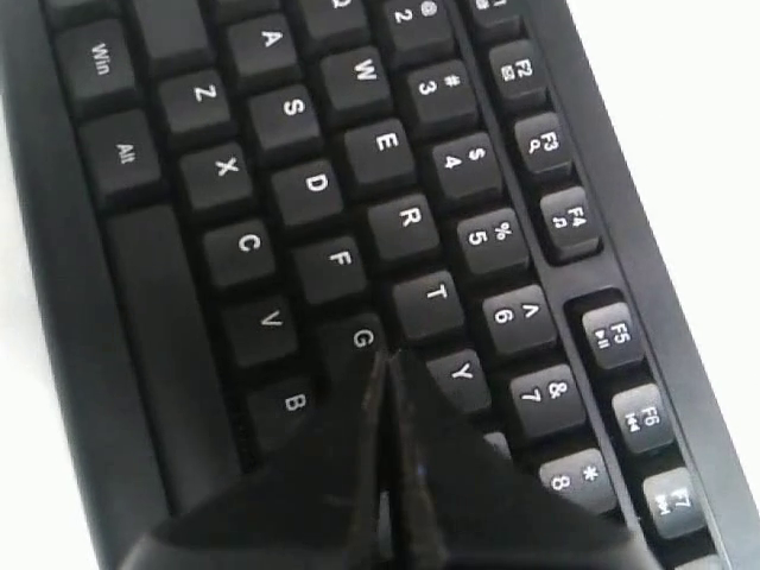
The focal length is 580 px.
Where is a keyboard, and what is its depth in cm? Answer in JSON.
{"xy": [273, 189], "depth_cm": 13.7}
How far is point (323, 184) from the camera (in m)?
0.137
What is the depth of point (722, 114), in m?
0.166
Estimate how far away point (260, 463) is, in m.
0.129
